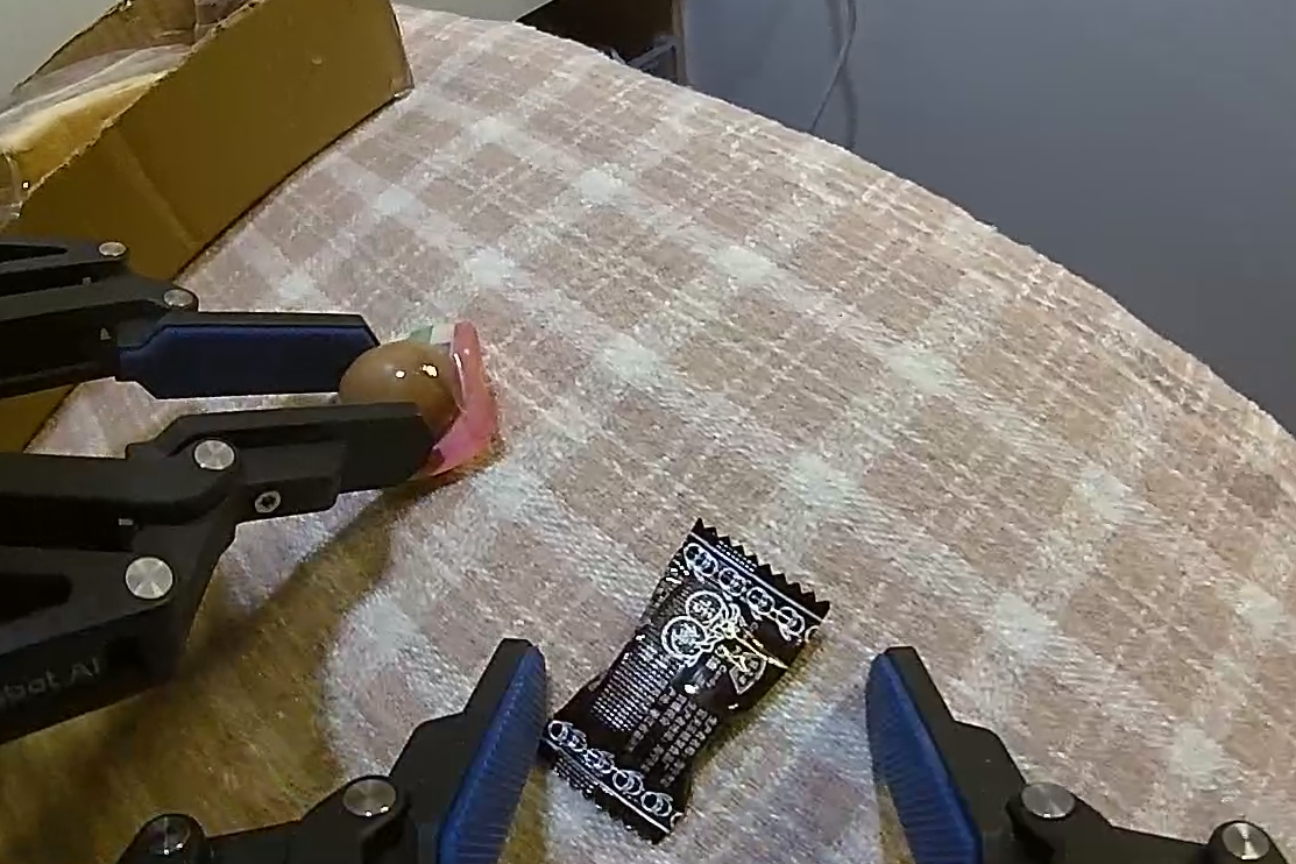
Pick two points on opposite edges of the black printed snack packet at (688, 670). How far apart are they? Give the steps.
Actual span ≈ 5.1 cm
Endpoints: (594, 799), (766, 564)
Span in pixels = √((766 − 594)² + (799 − 564)²) = 291 px
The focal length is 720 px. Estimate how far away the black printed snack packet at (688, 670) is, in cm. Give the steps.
Depth = focal length × actual span / span in pixels = 720 × 5.1 / 291 = 12.6 cm
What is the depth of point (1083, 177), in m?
0.495
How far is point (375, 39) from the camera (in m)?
0.190
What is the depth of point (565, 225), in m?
0.176
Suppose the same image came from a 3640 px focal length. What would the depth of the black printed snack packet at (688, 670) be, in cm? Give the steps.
Depth = focal length × actual span / span in pixels = 3640 × 5.1 / 291 = 63.8 cm
